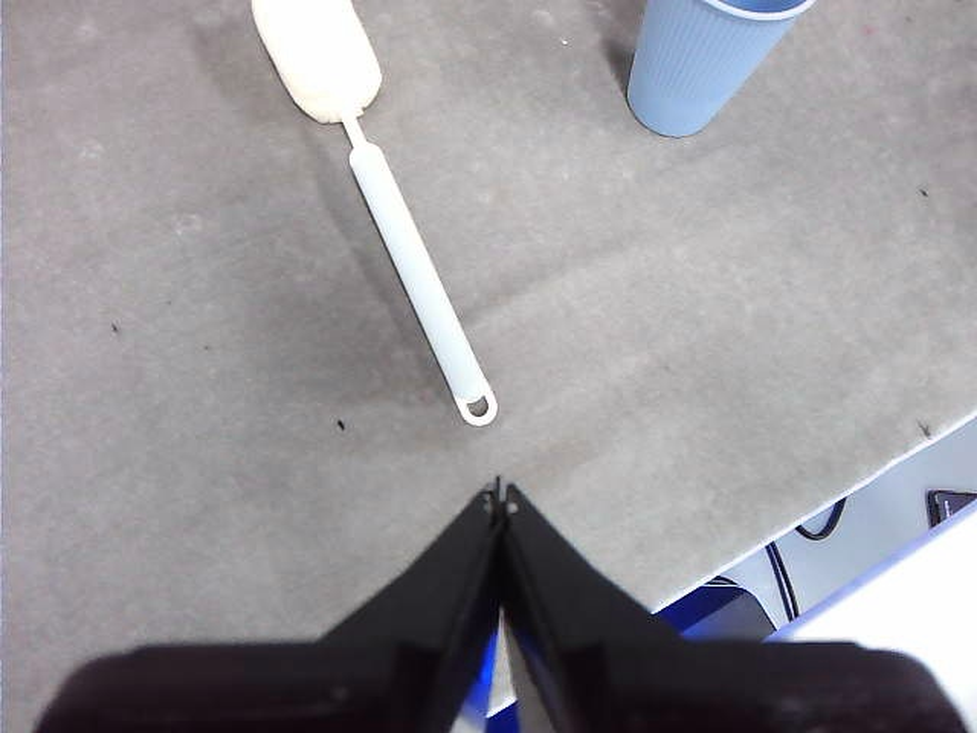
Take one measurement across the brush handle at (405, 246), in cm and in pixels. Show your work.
Real size: about 17.0 cm
Endpoints: (358, 141), (486, 423)
Apparent size = sqrt((486 - 358)^2 + (423 - 141)^2) = 310 px
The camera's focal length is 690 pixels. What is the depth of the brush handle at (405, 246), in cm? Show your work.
Depth = focal length * real size / apparent size = 690 * 17.0 / 310 = 37.8 cm
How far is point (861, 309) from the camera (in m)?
0.411
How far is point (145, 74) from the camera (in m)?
0.406
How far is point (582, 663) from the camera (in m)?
0.066
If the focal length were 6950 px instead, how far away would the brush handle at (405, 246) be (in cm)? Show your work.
Depth = focal length * real size / apparent size = 6950 * 17.0 / 310 = 381.1 cm
